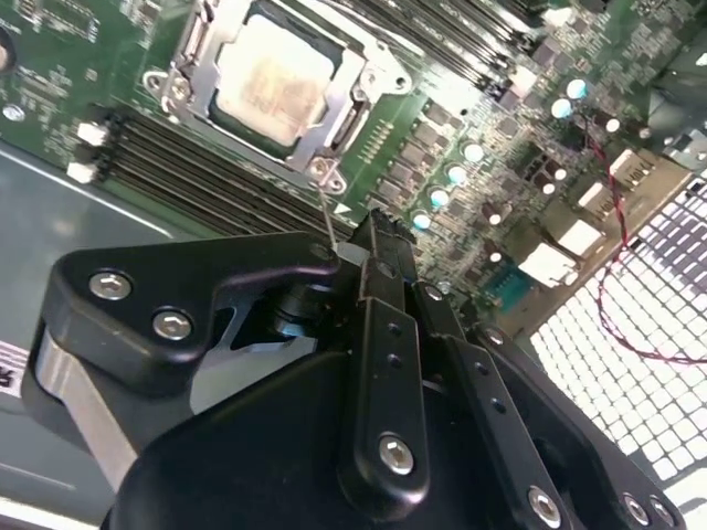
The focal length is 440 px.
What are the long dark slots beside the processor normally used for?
Holding memory (RAM) modules

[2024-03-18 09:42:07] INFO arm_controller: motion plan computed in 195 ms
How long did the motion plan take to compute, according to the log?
The log says the motion plan was computed in 195 ms.

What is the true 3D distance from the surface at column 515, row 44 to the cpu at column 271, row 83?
Approximately 10.3 cm.

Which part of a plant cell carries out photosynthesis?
The chloroplast

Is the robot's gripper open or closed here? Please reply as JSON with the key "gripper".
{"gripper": "closed"}

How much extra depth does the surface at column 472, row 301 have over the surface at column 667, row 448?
That's about 10.8 cm.

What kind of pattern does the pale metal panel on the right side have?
It has a grid of many small, roughly square openings separated by thin bars.

